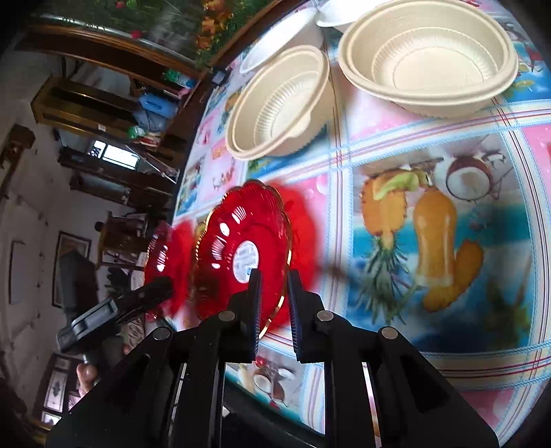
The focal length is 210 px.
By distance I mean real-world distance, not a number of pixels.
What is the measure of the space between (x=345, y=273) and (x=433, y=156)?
0.322ft

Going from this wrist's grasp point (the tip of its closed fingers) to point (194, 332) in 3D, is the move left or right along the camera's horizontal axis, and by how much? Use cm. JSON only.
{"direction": "left", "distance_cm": 3.2}

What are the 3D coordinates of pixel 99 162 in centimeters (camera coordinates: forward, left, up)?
(269.7, 306.8, 110.9)

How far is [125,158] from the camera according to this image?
3548mm

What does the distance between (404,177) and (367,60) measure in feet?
0.36

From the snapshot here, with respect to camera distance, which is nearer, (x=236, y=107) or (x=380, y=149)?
(x=380, y=149)

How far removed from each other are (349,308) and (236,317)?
7.8 centimetres

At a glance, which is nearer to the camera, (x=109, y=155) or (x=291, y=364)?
(x=291, y=364)

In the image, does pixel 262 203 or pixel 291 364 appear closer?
pixel 291 364

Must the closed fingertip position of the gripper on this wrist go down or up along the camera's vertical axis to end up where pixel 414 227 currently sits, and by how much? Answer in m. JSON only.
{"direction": "up", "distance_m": 0.035}

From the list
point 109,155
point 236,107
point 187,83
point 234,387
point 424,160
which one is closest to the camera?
point 424,160

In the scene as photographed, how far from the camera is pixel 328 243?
150mm

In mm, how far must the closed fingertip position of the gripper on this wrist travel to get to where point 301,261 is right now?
40

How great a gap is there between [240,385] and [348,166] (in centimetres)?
22.8

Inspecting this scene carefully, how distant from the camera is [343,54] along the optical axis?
11.7cm

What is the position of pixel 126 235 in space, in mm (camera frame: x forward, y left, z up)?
(1208, 1008, -66)

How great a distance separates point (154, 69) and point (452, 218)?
6.120 feet

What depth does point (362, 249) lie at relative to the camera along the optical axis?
0.419 feet

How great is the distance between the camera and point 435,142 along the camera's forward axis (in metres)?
0.10

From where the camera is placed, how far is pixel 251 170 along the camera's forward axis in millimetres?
256

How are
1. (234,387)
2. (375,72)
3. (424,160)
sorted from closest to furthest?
(424,160), (375,72), (234,387)

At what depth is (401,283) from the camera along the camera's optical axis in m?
0.10

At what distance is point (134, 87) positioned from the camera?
137.1 centimetres

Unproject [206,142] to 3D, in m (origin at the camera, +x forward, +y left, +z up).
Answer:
(0.435, 0.149, 0.186)

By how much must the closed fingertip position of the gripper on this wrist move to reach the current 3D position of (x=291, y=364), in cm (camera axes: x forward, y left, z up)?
(0.5, -1.3, -6.8)

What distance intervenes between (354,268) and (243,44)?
140.5cm

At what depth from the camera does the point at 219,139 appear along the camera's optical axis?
0.38 m
